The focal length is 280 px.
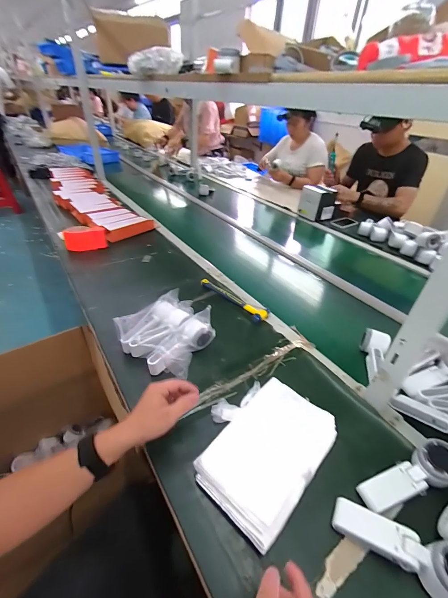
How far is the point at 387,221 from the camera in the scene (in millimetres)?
1256

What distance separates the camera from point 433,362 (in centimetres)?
65.4

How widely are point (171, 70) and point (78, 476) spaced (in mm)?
1168

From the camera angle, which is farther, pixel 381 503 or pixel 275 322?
pixel 275 322

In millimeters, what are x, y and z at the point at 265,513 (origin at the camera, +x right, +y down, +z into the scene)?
(57, 293, 381)

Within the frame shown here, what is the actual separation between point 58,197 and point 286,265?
1792mm

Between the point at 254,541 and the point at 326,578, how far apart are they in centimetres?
10.2

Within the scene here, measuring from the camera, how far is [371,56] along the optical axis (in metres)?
0.447

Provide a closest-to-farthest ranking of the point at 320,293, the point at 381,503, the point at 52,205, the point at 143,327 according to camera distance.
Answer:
the point at 381,503 < the point at 143,327 < the point at 52,205 < the point at 320,293

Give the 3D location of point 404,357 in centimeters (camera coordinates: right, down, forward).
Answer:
(31.2, 10.0, 48.1)

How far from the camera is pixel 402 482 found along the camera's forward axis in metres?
0.433

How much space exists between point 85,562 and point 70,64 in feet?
7.327

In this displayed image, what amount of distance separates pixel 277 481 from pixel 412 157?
1.640 metres

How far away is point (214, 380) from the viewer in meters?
0.607

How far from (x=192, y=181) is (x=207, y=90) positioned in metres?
1.244

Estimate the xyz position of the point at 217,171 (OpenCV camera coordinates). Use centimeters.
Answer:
(-4.4, -92.6, 202.5)

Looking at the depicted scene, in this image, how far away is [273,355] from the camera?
2.174 ft

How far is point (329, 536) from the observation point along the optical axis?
1.308 feet

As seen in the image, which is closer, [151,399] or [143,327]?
[151,399]

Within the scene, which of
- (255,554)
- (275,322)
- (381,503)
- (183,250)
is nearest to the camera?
(255,554)

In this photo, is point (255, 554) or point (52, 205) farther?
point (52, 205)

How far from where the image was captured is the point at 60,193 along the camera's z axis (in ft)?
4.441

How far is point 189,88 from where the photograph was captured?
2.541 ft
